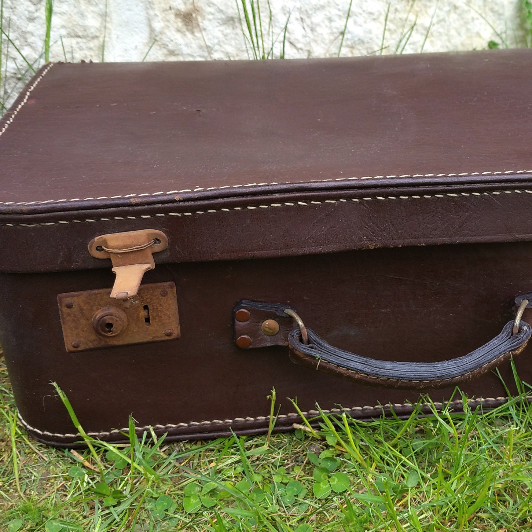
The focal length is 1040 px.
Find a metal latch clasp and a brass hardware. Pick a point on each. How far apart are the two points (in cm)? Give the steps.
Metal latch clasp: at (128, 257), depth ≈ 58.5 cm
Brass hardware: at (118, 317), depth ≈ 60.3 cm
Gap across the image ≈ 3.6 cm
Depth gap = 60.3 - 58.5 = 1.8 cm
Total distance = √(gap across the image² + depth gap²) = √(3.6² + 1.8²) = 4.0 cm
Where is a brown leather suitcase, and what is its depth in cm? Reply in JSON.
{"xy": [365, 232], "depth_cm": 60.4}
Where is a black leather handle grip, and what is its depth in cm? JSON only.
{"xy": [402, 373], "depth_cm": 60.4}
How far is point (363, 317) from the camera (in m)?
0.642
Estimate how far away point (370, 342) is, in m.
0.651
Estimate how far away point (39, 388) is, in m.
0.622
